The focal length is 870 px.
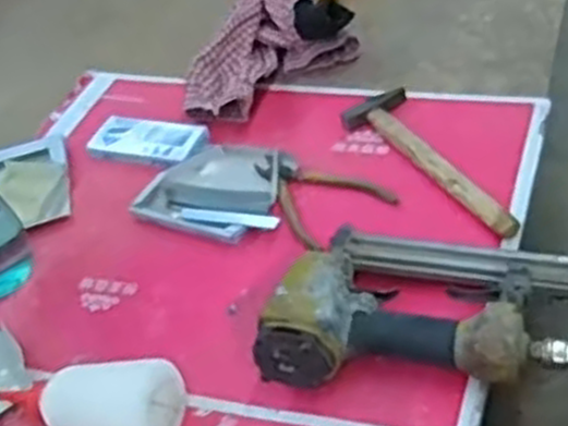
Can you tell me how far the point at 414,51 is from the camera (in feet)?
3.26

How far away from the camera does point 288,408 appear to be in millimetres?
664

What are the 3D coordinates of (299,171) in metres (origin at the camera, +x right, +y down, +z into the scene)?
(0.016, -0.042, 0.862)

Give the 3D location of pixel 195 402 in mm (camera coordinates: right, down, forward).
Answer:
(-66, 145, 686)

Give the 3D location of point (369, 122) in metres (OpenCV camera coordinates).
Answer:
(0.089, -0.095, 0.895)

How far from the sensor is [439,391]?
0.64m

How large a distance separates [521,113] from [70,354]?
487mm

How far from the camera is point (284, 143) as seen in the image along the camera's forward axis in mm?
926

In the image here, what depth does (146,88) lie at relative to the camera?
1028 mm

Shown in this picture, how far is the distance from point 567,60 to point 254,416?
5.263 feet

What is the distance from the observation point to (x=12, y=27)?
120.5 centimetres

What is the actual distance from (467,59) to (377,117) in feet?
0.51

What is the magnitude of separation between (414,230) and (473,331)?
0.17 m

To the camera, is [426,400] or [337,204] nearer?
[426,400]

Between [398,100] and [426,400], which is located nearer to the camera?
[426,400]

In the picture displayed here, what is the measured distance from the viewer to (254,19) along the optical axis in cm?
102.2

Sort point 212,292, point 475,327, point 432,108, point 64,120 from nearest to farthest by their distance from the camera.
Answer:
1. point 475,327
2. point 212,292
3. point 432,108
4. point 64,120

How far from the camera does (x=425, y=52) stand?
3.250 feet

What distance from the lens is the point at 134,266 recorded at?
82.8 cm

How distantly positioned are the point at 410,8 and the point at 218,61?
0.26 m

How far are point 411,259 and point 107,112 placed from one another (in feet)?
1.46

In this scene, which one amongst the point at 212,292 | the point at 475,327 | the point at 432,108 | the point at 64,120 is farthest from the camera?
the point at 64,120

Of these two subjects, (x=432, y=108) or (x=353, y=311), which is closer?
(x=353, y=311)
